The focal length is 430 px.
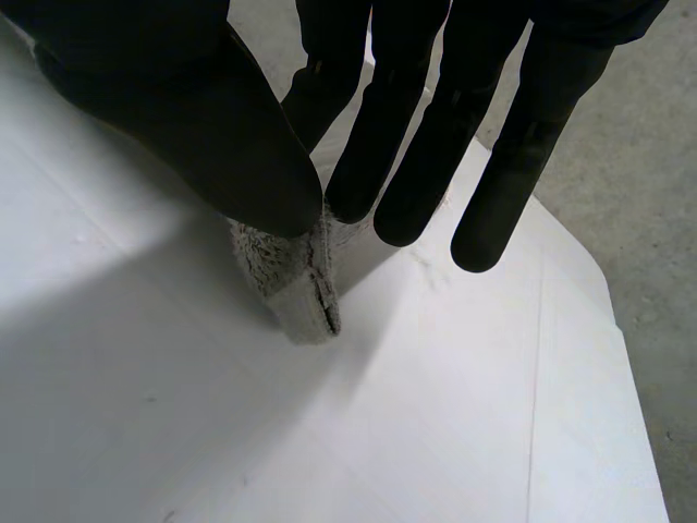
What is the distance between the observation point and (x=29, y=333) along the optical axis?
0.410 ft

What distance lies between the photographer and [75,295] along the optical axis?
0.14m

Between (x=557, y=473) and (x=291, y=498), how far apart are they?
168mm

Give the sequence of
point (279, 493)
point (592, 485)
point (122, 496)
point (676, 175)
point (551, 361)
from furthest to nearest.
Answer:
point (676, 175) → point (551, 361) → point (592, 485) → point (279, 493) → point (122, 496)

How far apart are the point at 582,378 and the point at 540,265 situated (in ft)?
0.45

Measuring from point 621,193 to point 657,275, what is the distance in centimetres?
13.1

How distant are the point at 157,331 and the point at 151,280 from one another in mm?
22

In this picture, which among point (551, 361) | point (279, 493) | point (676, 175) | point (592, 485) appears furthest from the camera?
point (676, 175)

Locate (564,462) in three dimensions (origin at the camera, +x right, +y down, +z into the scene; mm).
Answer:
(126, 117, 244)

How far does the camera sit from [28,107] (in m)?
0.17

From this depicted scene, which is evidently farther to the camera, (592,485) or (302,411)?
(592,485)

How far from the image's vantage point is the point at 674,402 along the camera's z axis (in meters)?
0.66

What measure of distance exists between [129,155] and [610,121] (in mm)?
570

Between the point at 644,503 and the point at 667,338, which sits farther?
the point at 667,338

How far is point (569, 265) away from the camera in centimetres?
49.8

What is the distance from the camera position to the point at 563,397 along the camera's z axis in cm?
28.7

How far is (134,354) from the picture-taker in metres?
0.14

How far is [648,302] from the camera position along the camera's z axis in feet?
2.01

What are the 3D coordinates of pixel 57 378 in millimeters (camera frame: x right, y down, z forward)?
(-83, 35, 122)

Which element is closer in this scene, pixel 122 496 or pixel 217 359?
pixel 122 496

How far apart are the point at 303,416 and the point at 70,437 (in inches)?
3.01

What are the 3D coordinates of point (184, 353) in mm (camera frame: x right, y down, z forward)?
(-56, 33, 150)

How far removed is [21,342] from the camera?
0.401 ft
